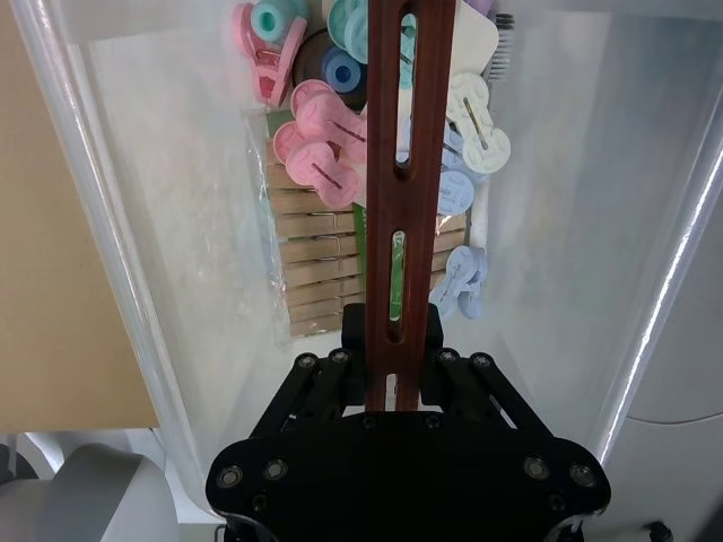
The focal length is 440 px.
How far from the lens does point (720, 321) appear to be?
3.404 ft

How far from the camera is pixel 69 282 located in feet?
1.261

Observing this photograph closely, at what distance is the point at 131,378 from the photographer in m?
0.442

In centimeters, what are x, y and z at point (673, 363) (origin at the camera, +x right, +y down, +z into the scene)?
(78.8, 22.9, 109.9)

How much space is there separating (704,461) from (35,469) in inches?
63.41

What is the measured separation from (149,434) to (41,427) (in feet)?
0.737

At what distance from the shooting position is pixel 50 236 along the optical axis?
1.185 ft

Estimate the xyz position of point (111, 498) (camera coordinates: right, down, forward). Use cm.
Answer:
(-28.1, 25.7, 49.7)

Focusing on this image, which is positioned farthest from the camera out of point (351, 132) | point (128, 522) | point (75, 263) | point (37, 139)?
point (128, 522)

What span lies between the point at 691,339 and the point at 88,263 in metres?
1.258

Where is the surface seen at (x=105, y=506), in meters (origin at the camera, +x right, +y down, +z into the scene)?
(-0.284, 0.263, 0.491)

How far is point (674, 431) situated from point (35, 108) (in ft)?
5.014

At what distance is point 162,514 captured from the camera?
0.571m

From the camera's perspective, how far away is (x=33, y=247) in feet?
1.202

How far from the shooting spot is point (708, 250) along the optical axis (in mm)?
958

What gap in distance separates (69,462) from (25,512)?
0.196ft

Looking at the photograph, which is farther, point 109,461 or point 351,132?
point 109,461

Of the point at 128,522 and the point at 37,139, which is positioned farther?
the point at 128,522

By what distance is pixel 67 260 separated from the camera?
0.373 m

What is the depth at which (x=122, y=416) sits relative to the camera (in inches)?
18.53

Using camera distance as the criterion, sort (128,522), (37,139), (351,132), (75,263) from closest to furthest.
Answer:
1. (351,132)
2. (37,139)
3. (75,263)
4. (128,522)

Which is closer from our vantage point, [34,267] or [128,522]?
[34,267]

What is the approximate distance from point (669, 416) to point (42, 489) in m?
1.390
